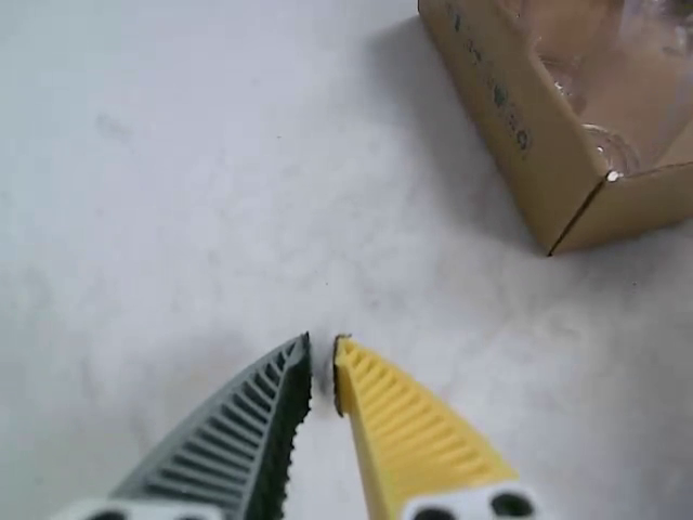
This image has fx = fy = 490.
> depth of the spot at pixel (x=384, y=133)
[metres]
Maybe 0.22 m.
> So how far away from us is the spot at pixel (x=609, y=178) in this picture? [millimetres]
144 mm from the camera.
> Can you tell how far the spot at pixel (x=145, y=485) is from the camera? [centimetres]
The spot at pixel (x=145, y=485) sits about 8 cm away.
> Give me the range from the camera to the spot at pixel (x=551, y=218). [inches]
Roughly 7 in.
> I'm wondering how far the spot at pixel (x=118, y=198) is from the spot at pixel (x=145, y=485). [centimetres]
It's about 16 cm.
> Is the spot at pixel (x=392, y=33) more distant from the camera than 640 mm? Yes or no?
No.
